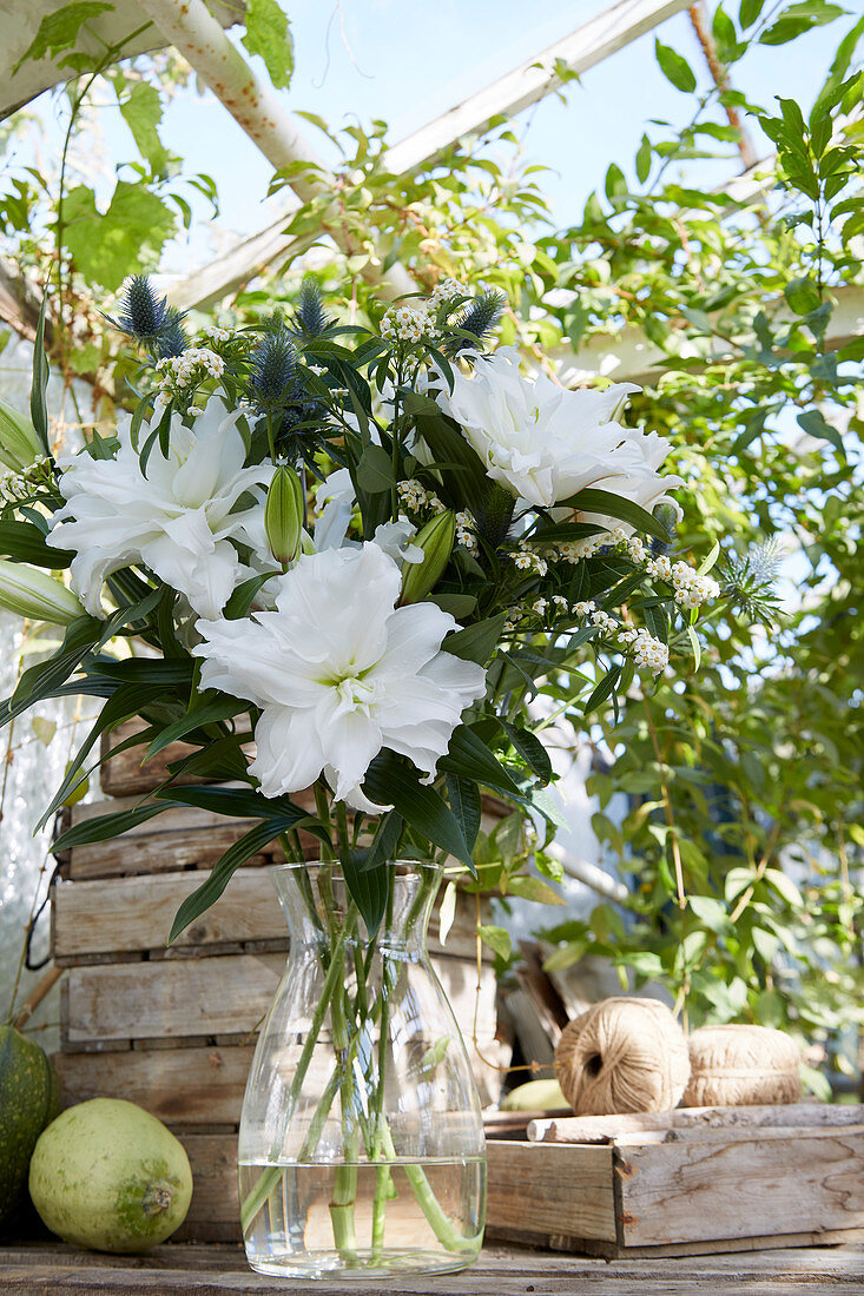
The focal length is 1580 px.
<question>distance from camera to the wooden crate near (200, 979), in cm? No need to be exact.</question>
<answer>Depth: 118 cm.</answer>
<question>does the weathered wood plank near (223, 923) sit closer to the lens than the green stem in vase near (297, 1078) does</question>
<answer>No</answer>
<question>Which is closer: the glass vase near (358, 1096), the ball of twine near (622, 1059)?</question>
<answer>The glass vase is nearer.</answer>
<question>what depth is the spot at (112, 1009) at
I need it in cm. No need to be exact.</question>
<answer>Close to 121 cm.</answer>
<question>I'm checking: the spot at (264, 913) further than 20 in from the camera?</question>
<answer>Yes</answer>
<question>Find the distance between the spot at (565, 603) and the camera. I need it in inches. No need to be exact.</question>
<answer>Looks like 36 in.</answer>
